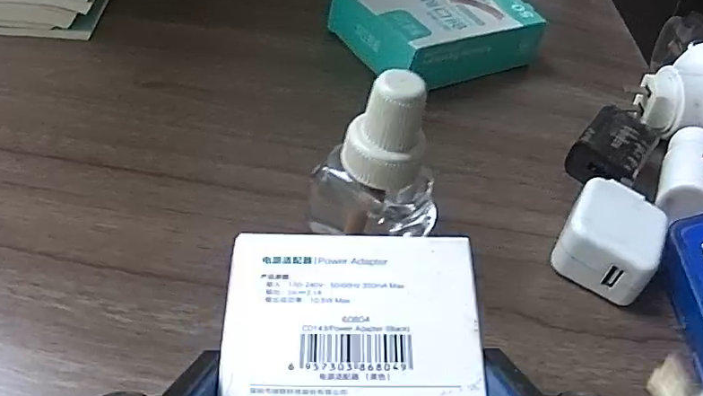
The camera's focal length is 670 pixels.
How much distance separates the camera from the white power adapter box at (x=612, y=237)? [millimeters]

About 251 millimeters

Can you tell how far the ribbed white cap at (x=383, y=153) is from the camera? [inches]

About 9 inches

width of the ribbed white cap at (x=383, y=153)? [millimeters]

About 25 millimeters

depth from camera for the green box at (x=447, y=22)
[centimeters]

About 33 centimeters

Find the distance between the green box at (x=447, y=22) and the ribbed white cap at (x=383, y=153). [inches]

About 6 inches

